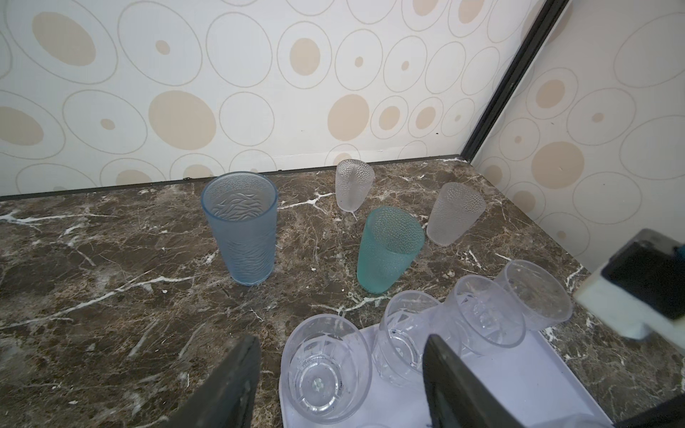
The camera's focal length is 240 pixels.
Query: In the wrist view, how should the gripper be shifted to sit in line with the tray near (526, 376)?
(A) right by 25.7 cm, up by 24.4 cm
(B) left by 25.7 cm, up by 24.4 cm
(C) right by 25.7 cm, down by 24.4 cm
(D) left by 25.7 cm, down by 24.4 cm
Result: C
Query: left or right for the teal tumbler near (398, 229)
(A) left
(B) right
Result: B
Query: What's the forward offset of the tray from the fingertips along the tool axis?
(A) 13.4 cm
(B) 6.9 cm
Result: A
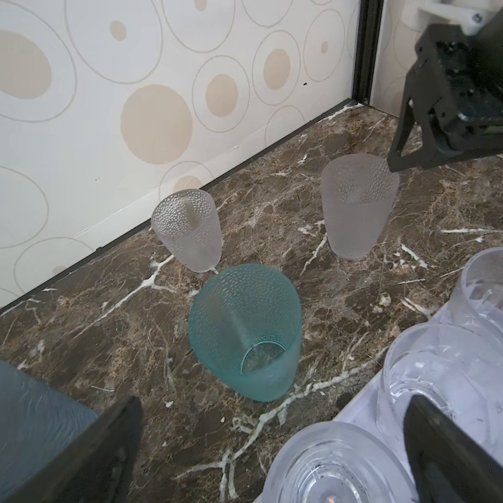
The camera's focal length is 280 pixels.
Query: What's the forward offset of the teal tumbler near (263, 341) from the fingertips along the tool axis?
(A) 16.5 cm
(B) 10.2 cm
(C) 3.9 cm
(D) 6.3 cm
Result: A
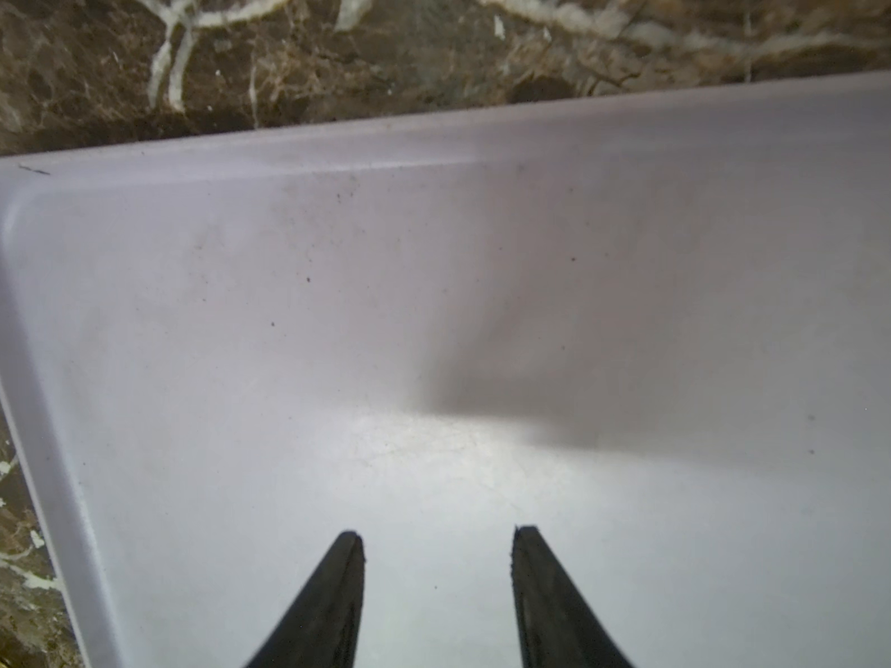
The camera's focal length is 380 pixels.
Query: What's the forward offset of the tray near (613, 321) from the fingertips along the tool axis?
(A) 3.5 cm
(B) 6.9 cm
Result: A
